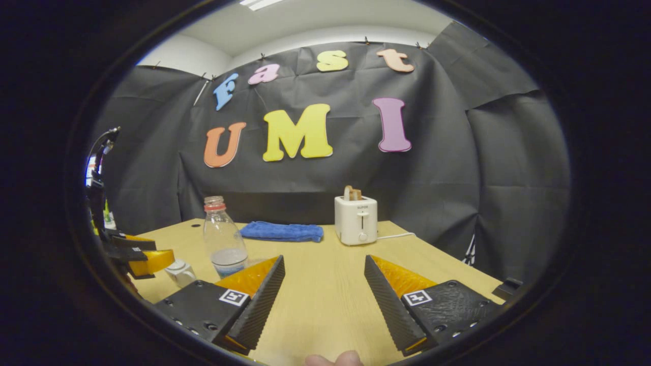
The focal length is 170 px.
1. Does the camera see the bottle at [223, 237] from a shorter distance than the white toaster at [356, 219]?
Yes
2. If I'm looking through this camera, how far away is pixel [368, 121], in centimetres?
67.6 centimetres or so.
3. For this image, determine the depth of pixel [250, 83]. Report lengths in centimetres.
Roughly 83.7 centimetres from the viewpoint.
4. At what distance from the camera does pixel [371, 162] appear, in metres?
The camera is 0.685 metres from pixel [371, 162].
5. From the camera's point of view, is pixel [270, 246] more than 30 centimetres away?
Yes
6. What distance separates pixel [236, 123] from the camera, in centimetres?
It's 82.8 centimetres away.
